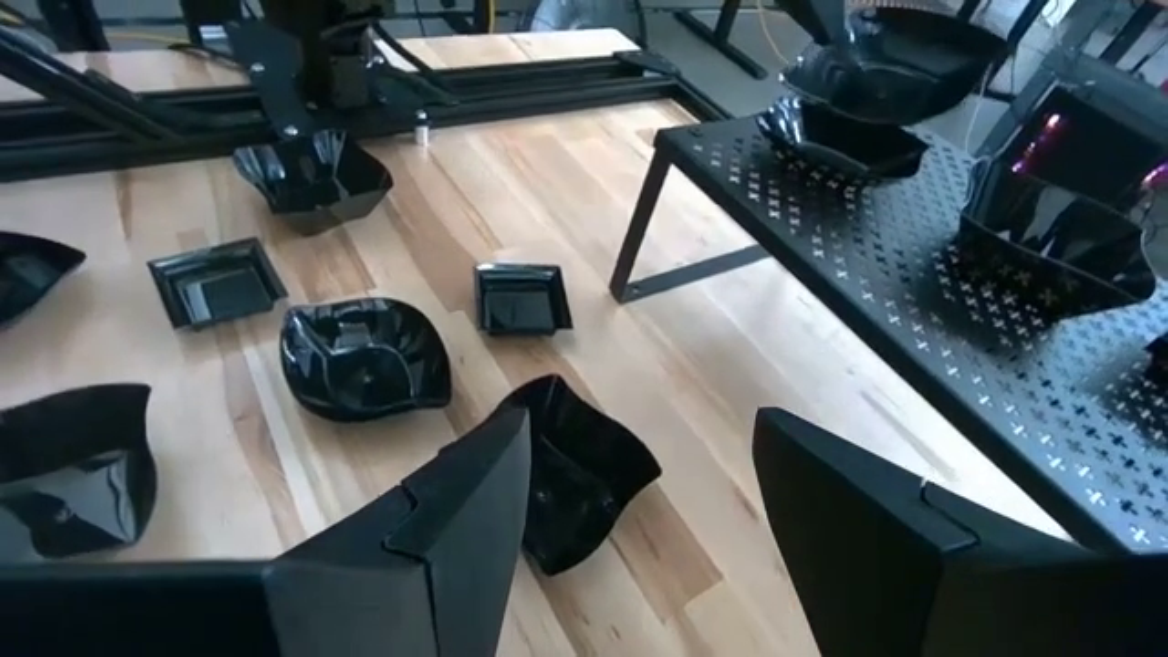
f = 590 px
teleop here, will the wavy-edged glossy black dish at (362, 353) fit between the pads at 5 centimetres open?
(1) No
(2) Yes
(1) No
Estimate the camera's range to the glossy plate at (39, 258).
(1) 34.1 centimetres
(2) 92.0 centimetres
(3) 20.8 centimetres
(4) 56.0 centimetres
(1) 34.1 centimetres
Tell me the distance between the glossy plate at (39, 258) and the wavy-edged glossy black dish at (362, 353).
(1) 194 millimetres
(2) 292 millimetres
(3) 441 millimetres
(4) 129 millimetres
(1) 194 millimetres
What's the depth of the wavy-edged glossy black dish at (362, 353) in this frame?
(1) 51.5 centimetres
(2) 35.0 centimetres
(2) 35.0 centimetres
